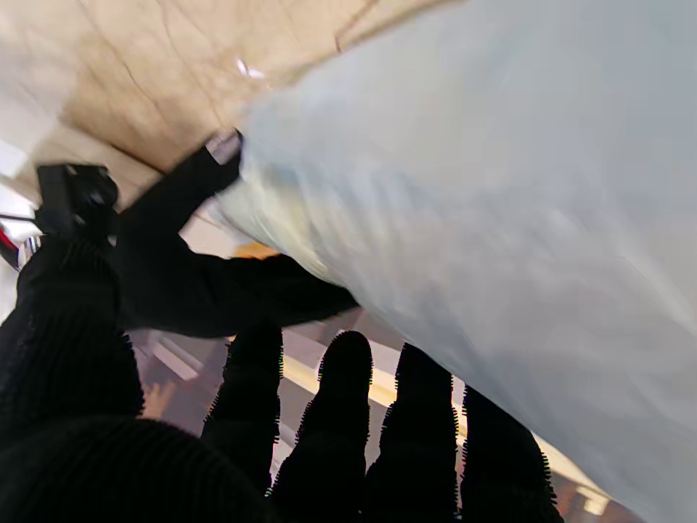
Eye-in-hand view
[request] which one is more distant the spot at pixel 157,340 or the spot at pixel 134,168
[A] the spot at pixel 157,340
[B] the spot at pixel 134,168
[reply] [A] the spot at pixel 157,340
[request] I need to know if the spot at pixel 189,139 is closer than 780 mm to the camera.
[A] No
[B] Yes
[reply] [B] Yes
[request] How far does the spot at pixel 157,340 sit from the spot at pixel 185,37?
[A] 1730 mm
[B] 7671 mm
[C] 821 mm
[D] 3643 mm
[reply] [C] 821 mm
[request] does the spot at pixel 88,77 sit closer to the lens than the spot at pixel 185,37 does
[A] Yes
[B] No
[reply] [B] No
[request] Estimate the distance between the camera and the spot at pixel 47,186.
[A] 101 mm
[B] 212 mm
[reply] [B] 212 mm
